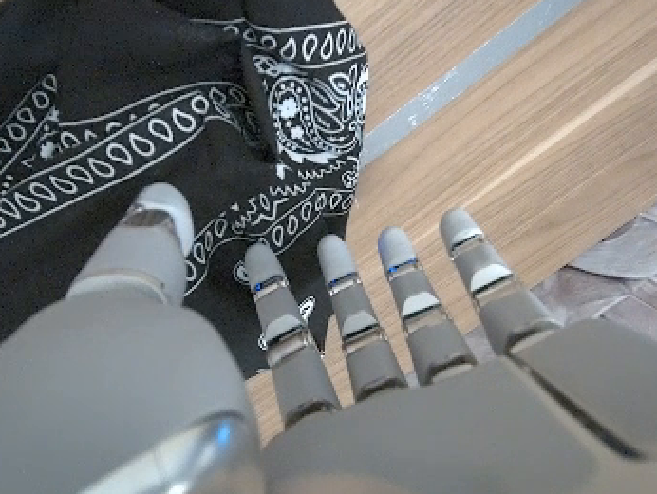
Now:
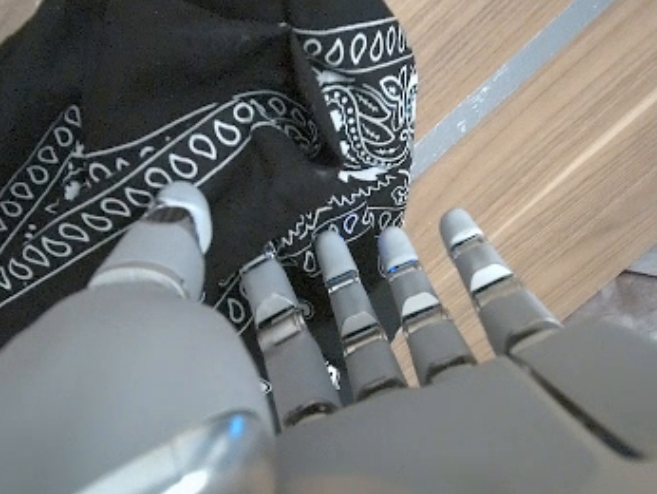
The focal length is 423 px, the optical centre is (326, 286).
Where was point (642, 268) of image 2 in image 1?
[581, 265]
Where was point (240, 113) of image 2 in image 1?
[196, 104]
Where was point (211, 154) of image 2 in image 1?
[168, 138]
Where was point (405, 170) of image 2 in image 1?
[354, 156]
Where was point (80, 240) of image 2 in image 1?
[48, 199]
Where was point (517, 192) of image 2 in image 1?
[464, 185]
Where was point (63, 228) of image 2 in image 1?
[33, 187]
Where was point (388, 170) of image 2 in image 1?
[338, 155]
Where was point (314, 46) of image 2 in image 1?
[269, 42]
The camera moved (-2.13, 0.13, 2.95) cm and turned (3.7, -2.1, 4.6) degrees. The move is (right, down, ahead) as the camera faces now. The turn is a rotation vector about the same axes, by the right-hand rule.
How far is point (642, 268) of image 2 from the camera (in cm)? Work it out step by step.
In image 1: (581, 265)
Lens distortion: small
Without the rotation = (581, 265) rotated by (-3.7, 2.1, -4.6) degrees = (600, 271)
Shift in x = 600 − 642 = -42 px
Pixels from centre = 600 − 326 = 274 px
Depth = (focal length × move right − pixels from centre × move ahead) / shift = (423 × (-2.13) − 274 × 2.95) / (-42) = (-900.99 − 808.3) / (-42) = -1709.29 / (-42) = 40.7 cm
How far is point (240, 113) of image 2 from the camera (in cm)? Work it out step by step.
In image 1: (196, 104)
Lens distortion: small, but non-square pixels can throw off triangulation
Estimated depth ≈ 14.6 cm
